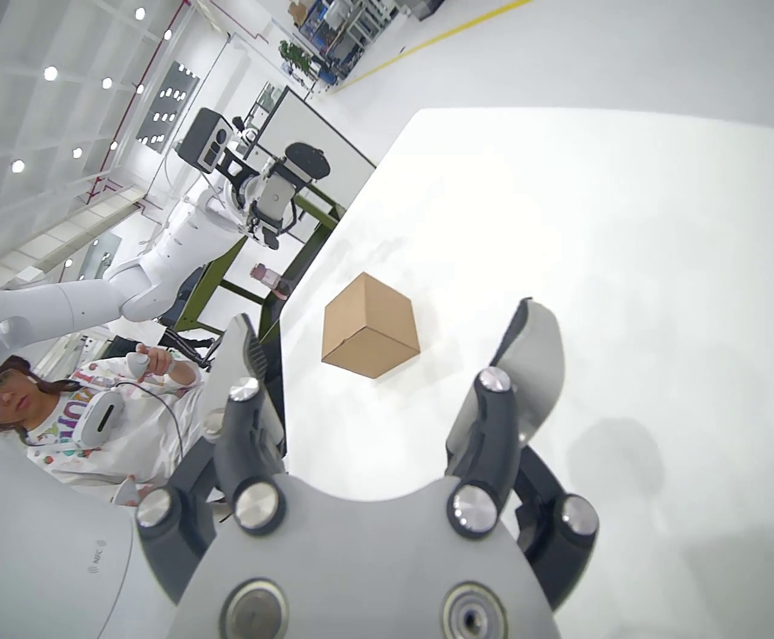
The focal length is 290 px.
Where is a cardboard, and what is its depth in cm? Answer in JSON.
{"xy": [369, 331], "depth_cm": 29.6}
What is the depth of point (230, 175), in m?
0.414
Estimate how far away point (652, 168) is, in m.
0.207
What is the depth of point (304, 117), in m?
1.526
